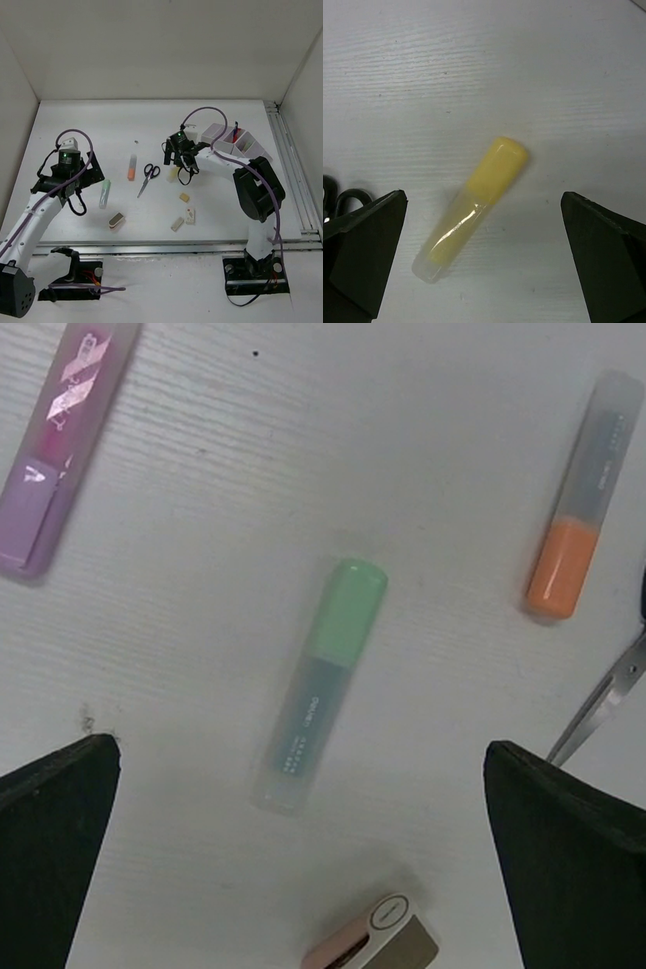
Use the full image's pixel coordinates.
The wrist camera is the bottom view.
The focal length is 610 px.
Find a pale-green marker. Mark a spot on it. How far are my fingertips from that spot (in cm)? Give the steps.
Where the fingertips would meet: pixel (296, 748), depth: about 14.9 cm
Pale-green marker: pixel (321, 683), depth: about 26.5 cm
Forward = object depth - fingertip depth = 26.5 - 14.9 = 11.6 cm
Right of the fingertips: about 0.7 cm
Down from the fingertips: about -1.5 cm
Straight-line distance = sqrt(forward^2 + right^2 + down^2) = sqrt(11.6^2 + 0.7^2 + (-1.5)^2) = 11.7 cm
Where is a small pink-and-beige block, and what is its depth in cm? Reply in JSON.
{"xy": [370, 964], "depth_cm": 26.4}
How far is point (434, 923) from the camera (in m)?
0.308
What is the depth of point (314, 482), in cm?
26.6
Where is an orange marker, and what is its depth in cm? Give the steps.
Location: (582, 500)
Opposite edges: (545, 618), (624, 373)
Size in pixels = sqrt((624 - 545)^2 + (618 - 373)^2) = 257 px
Real size: about 12.2 cm
Distance from the camera = focal length * real size / size in pixels = 610 * 12.2 / 257 = 29.0 cm
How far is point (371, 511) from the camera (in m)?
0.273
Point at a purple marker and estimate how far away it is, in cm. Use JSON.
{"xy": [57, 439], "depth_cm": 23.0}
